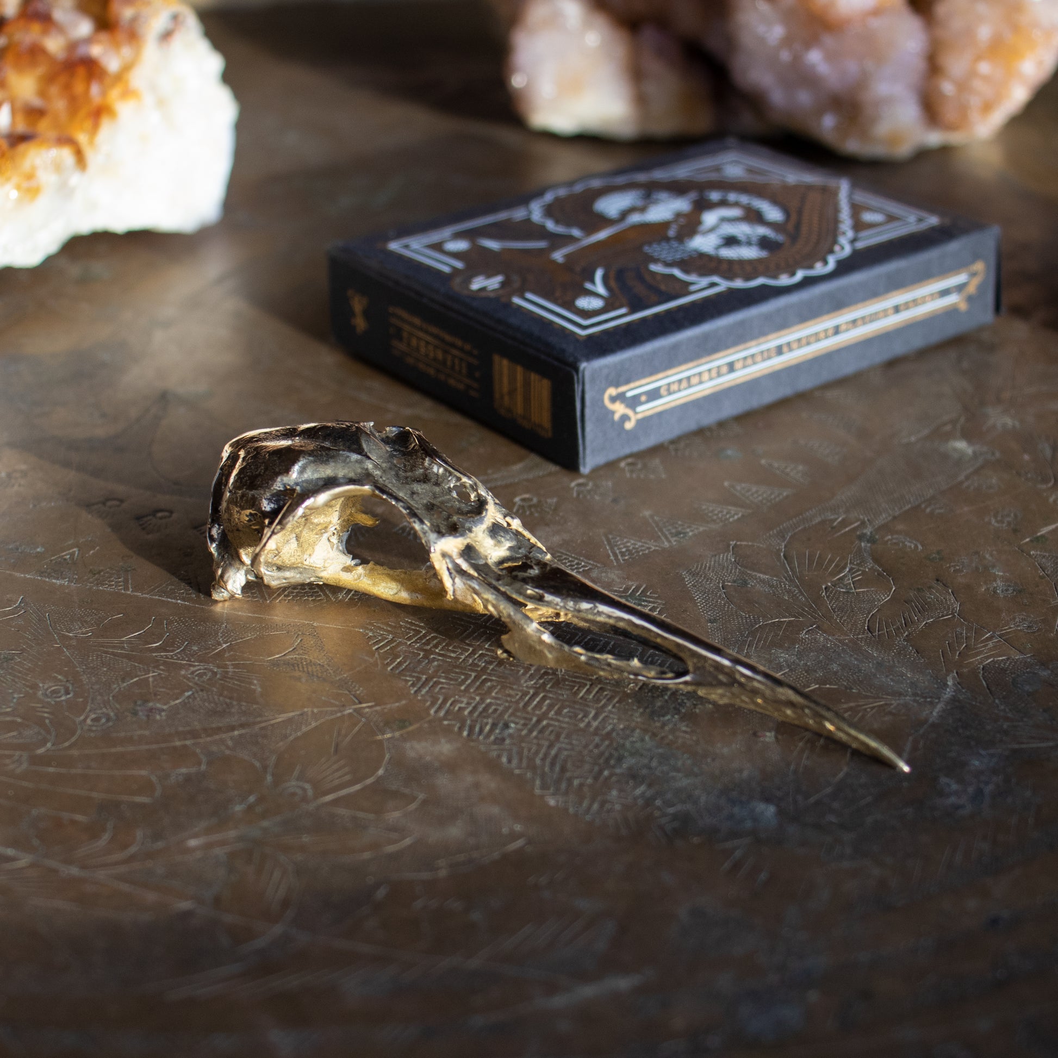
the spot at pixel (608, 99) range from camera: 47.5cm
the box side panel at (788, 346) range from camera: 34.2cm
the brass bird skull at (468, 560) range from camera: 28.1cm
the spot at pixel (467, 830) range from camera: 25.7cm
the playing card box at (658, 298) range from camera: 33.6cm
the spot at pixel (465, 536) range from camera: 28.2cm
